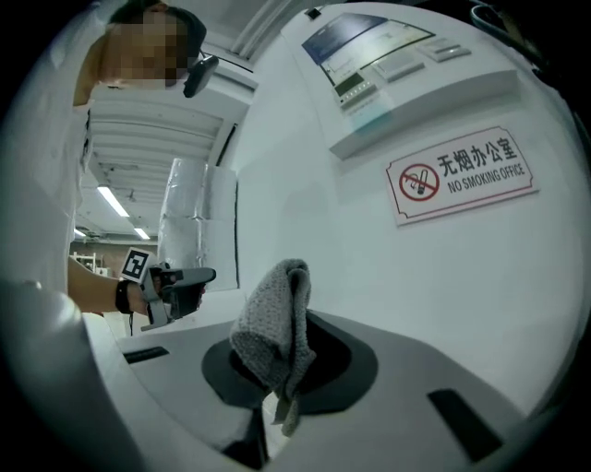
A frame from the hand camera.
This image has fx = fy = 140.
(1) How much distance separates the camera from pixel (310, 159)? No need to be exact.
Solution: 36 centimetres
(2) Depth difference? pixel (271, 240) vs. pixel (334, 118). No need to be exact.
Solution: 22 centimetres
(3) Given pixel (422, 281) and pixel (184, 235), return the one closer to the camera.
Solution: pixel (422, 281)
